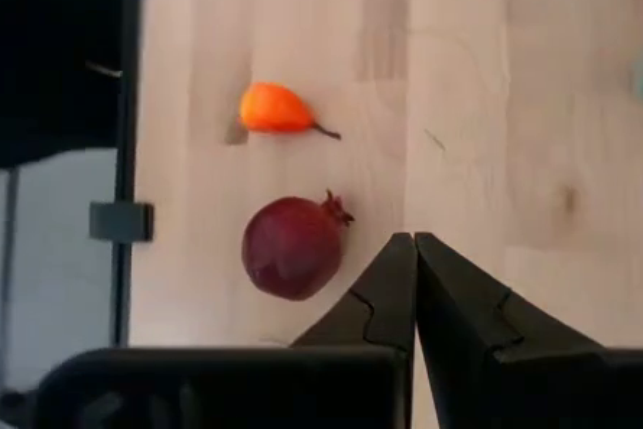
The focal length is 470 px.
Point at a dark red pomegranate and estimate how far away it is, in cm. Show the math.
Position in the image: (294, 233)
Endpoints: (277, 294), (307, 199)
Apparent span = √((307 - 277)² + (294 - 199)²) = 100 px
True span ≈ 4.3 cm
Distance from the camera = focal length × true span / apparent span = 470 × 4.3 / 100 = 20.2 cm
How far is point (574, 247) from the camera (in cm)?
18.3
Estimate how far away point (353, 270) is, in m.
0.225
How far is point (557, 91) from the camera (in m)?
0.189
